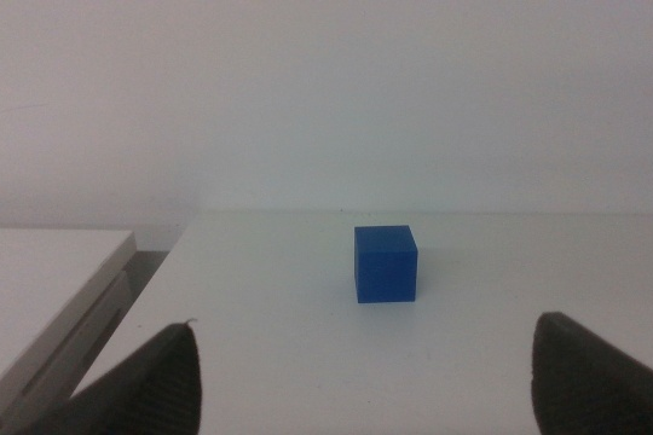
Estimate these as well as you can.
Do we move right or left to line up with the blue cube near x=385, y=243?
Right.
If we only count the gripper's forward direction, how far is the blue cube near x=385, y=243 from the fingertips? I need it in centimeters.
Approximately 31.6 cm.
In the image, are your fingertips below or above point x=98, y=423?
Above.
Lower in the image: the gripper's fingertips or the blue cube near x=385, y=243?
The gripper's fingertips.
